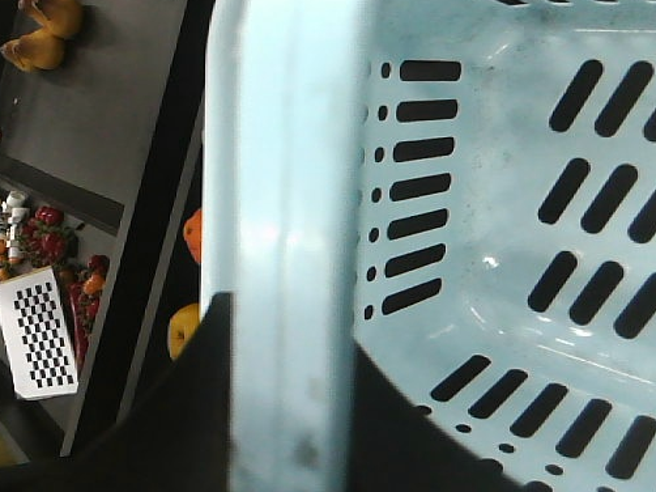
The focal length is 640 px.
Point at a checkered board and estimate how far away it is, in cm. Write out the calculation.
Position in the image: (39, 335)
Edges: (23, 274), (50, 396)
Apparent size = √((50 - 23)² + (396 - 274)²) = 125 px
Actual size ≈ 21.1 cm
Distance = focal length · actual size / apparent size = 640 · 21.1 / 125 = 108.0 cm
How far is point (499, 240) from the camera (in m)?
0.296
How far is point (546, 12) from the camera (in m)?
0.260
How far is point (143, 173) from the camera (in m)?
0.892
